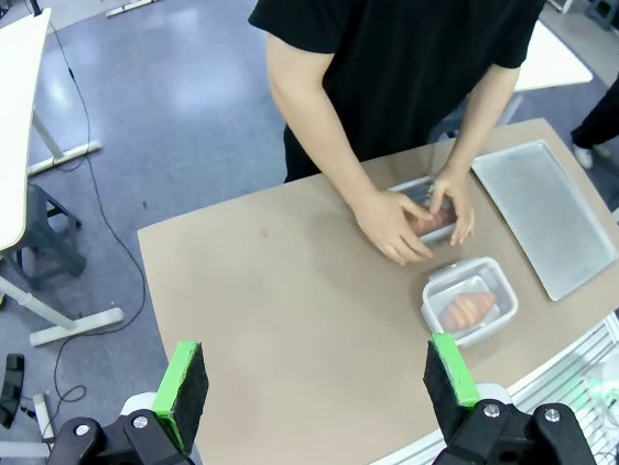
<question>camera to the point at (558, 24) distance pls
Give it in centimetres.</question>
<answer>about 308.2 cm</answer>
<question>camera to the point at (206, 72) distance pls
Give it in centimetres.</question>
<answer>about 230.9 cm</answer>
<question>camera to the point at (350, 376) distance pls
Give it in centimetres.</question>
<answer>about 70.2 cm</answer>
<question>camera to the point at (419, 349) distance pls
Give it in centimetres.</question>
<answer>about 73.3 cm</answer>
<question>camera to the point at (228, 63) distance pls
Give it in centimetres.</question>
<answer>about 235.7 cm</answer>
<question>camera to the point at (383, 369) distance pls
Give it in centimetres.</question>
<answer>about 71.1 cm</answer>
